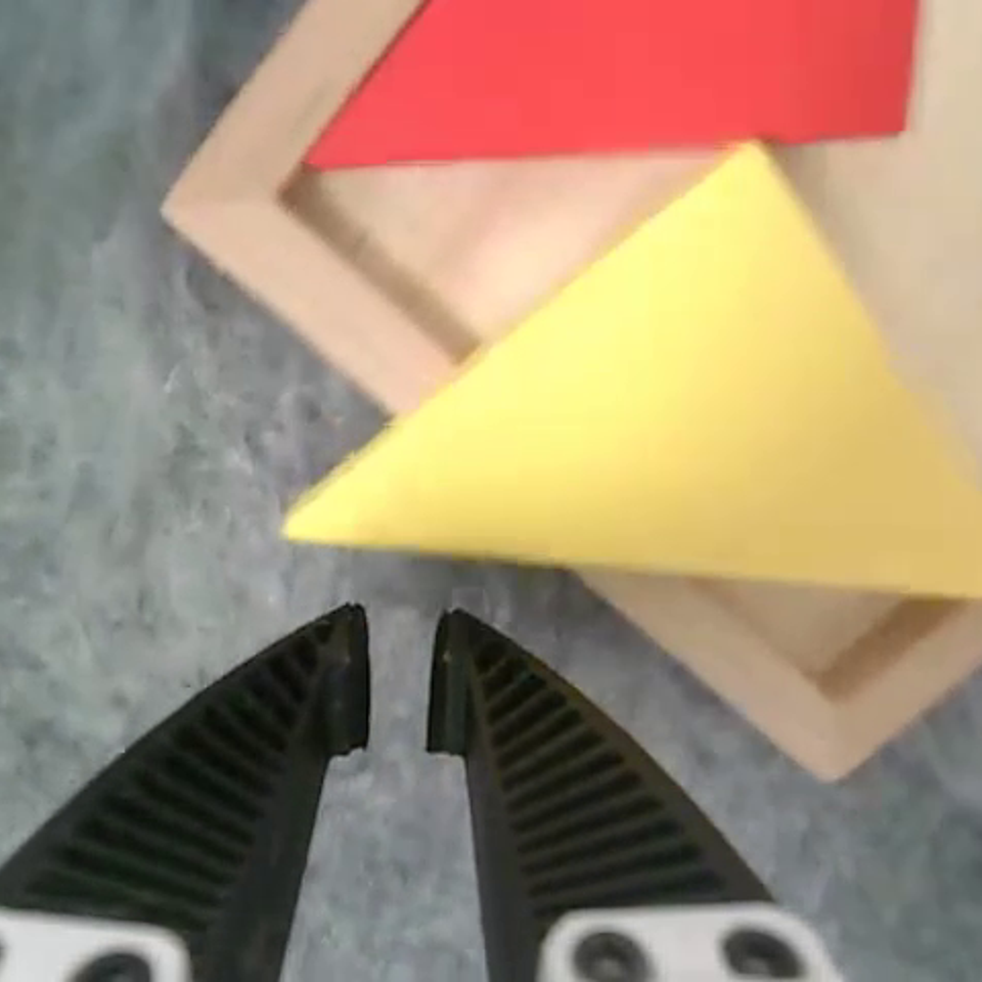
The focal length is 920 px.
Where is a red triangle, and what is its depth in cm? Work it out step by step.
Position in the image: (625, 72)
Endpoints: (359, 86), (910, 57)
Size in pixels = √((910 − 359)² + (86 − 57)²) = 552 px
True size ≈ 6.3 cm
Distance = focal length × true size / size in pixels = 920 × 6.3 / 552 = 10.5 cm
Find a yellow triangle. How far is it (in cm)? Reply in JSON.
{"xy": [686, 408], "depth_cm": 10.9}
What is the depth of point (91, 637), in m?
0.135
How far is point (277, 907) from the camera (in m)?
0.089
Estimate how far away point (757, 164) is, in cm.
10.2
